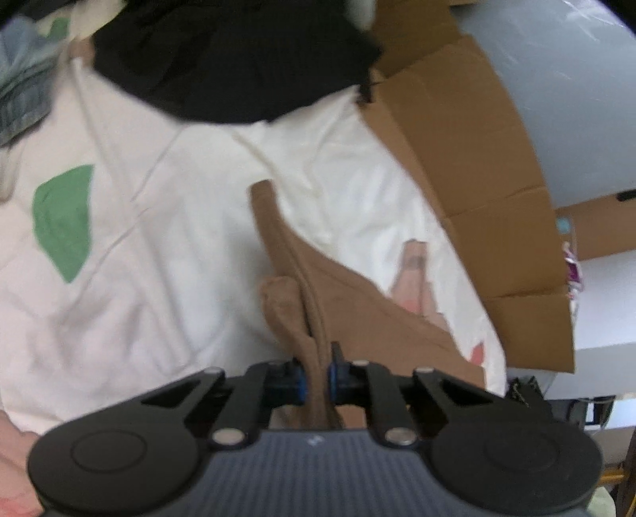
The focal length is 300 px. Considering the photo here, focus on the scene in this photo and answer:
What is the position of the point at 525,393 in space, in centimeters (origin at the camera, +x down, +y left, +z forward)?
(27.8, -49.0, 53.5)

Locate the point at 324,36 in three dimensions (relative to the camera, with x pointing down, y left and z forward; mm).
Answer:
(-212, -5, 197)

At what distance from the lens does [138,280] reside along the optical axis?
162 mm

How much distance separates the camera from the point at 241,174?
0.215m

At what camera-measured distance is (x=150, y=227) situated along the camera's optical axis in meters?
0.169

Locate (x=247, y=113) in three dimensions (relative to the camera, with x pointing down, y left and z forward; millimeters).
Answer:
(-134, 59, 211)

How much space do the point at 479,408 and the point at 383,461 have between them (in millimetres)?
35

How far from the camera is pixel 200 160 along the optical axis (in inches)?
7.64

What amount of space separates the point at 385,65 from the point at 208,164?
412 mm

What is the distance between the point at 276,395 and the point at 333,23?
0.284 meters

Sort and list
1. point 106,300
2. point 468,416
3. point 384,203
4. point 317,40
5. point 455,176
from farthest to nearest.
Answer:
point 455,176 → point 384,203 → point 317,40 → point 106,300 → point 468,416

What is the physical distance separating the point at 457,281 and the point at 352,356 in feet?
0.974

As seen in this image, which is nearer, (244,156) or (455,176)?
(244,156)

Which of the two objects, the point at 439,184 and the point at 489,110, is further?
the point at 439,184

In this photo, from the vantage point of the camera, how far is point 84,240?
0.449 feet

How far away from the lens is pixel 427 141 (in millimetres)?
473

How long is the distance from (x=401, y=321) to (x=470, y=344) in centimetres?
26.9

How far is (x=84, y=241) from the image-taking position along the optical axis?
13.7cm

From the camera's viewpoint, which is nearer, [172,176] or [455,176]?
[172,176]

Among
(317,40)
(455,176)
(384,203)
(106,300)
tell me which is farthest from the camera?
(455,176)

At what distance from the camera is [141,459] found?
0.045 meters

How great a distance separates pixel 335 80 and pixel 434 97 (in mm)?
285

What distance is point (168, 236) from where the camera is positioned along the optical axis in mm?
178
